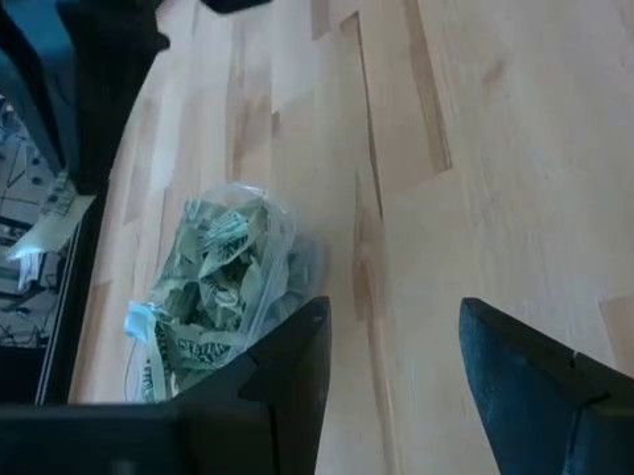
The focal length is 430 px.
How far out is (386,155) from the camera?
0.239m

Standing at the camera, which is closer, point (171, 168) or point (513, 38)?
point (513, 38)

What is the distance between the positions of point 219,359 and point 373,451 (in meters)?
0.086

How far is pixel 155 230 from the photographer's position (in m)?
0.400

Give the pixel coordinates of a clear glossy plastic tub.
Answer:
(285, 257)

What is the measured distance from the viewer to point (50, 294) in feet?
9.138

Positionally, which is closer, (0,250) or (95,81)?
(95,81)

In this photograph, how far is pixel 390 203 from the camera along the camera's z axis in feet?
0.741

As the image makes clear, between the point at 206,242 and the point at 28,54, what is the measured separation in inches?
4.27

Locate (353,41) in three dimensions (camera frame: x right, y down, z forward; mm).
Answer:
(25, -133, 289)

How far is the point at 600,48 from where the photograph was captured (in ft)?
0.567

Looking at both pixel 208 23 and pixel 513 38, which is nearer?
pixel 513 38

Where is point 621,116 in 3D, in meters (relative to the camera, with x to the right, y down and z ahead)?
(0.121, -0.048, 0.159)

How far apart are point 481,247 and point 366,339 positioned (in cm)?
7.2

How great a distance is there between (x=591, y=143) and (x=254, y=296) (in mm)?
161

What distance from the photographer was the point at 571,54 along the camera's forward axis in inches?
7.11

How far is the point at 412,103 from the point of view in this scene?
0.776 feet

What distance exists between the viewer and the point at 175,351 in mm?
225
